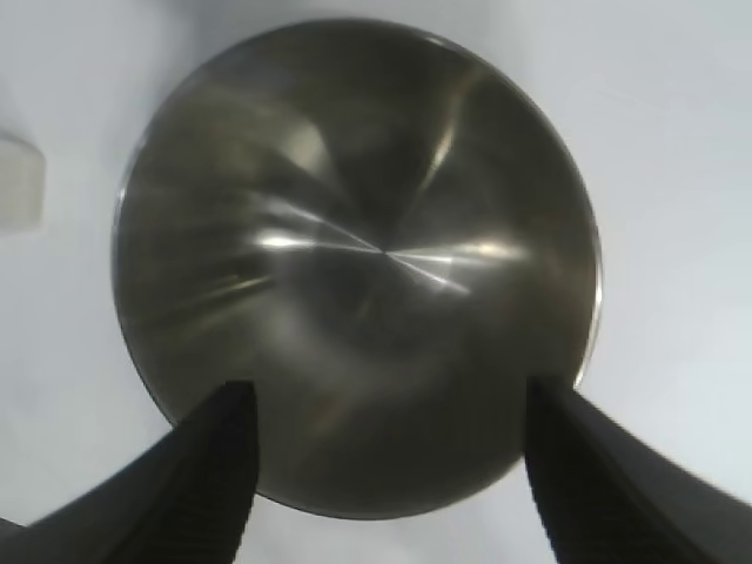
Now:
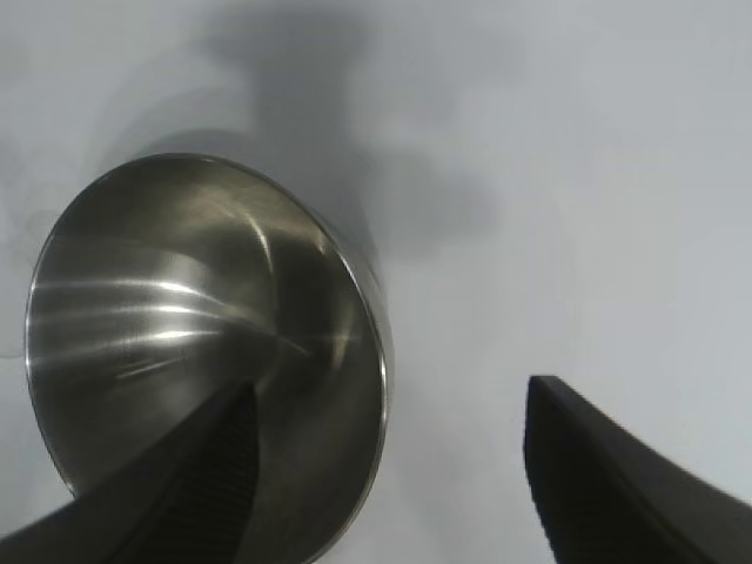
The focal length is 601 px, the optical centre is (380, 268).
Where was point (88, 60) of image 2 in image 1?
out of view
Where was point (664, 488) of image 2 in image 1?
on the gripper
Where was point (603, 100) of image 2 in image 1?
out of view
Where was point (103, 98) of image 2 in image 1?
out of view
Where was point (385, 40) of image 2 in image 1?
out of view
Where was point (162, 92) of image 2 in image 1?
out of view
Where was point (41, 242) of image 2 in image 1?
out of view
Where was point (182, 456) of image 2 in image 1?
on the gripper
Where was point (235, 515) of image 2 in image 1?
on the gripper
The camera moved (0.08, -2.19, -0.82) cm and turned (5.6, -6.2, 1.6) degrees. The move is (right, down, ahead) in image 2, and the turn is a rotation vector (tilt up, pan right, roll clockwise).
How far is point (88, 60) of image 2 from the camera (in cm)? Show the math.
Match in image 1: out of view, so can't triangulate
Depth by eye ≈ 40.4 cm
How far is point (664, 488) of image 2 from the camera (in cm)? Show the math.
Match in image 1: it moves with the camera, so can't triangulate
Depth by eye ≈ 7.8 cm
